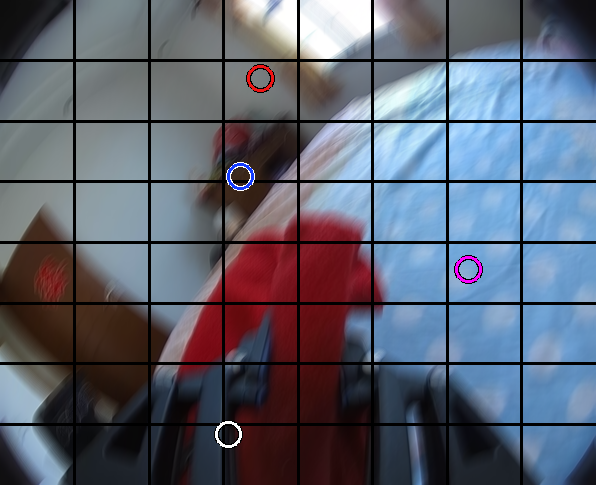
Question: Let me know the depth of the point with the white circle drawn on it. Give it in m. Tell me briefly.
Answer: 0.05 meters from the camera.

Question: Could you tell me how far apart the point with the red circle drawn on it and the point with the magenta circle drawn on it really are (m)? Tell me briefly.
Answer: Just about 2.57 meters.

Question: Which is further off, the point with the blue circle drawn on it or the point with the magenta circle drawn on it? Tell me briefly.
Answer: The farther one is the point with the blue circle drawn on it.

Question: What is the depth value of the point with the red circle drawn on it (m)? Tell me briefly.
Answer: Roughly 1.83 meters.

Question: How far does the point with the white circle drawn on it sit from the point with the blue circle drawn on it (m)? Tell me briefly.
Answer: Estimated: 1.89 meters.

